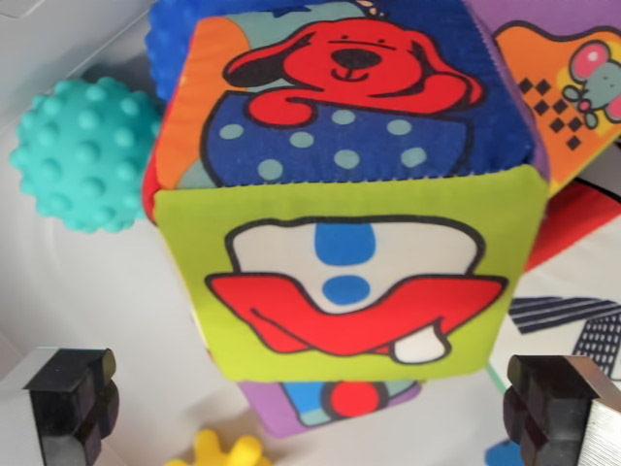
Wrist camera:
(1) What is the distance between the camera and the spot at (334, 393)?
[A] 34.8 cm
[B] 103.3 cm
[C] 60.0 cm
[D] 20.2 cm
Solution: D
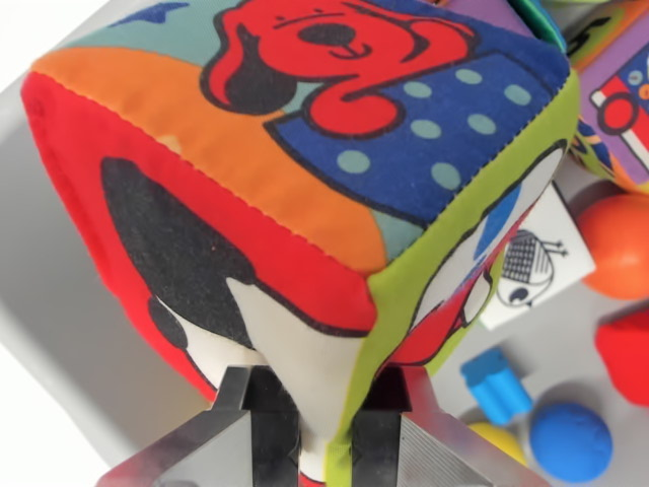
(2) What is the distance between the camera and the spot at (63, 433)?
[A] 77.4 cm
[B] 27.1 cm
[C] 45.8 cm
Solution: C
